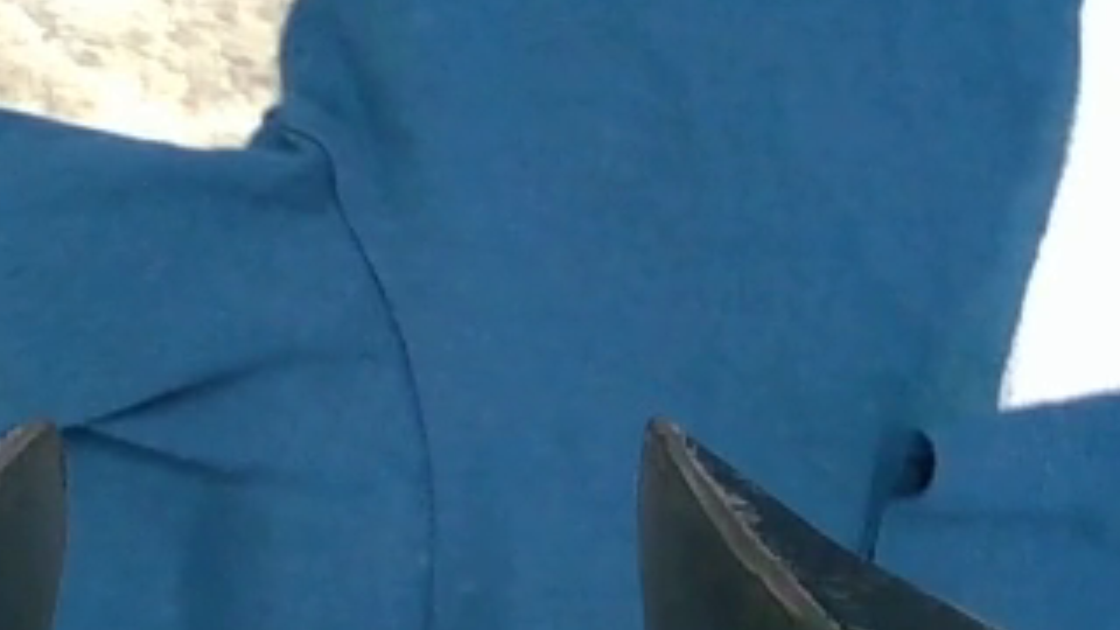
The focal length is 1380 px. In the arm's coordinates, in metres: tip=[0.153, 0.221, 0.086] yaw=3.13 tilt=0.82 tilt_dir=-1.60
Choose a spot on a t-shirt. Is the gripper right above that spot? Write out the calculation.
T-shirt: pixel (708, 50)
Spot straight below the gripper: (354, 391)
Gap right in the image ≈ 0.055 m
Gap up in the image ≈ 0.052 m
Image right, in the arm's axes = (cos(yaw), sin(yaw)) = (cos(3.13), sin(3.13)) = (-1.000, 0.012)
Image up, in the arm's axes = (-sin(yaw), cos(yaw)) = (-0.012, -1.000)
Move = gap right · image right + gap up · image up = 0.055 · (-1.000, 0.012) + 0.052 · (-0.012, -1.000) = (-0.056, -0.051) m
New position = tip + move = (0.153, 0.221) + (-0.056, -0.051) = (0.097, 0.170) m
Length of the move = √((-0.056)² + (-0.051)²) = 0.076 m
Lined up (within 0.02 m)? 0.076 ≥ 0.02, so no
